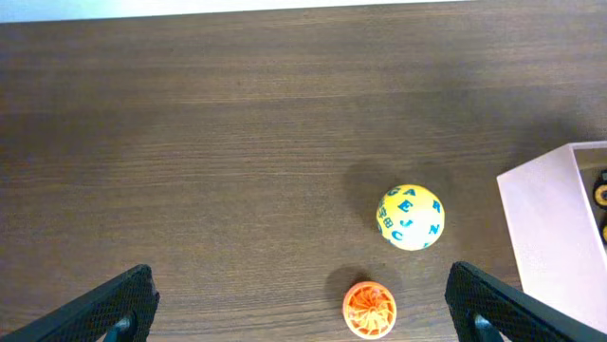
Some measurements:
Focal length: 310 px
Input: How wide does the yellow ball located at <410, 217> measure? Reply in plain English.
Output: My estimate is 63 millimetres.
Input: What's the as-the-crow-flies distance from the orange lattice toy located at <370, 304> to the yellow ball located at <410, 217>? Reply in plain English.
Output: Best guess: 94 millimetres.
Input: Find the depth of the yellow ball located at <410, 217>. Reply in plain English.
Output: About 290 millimetres from the camera.
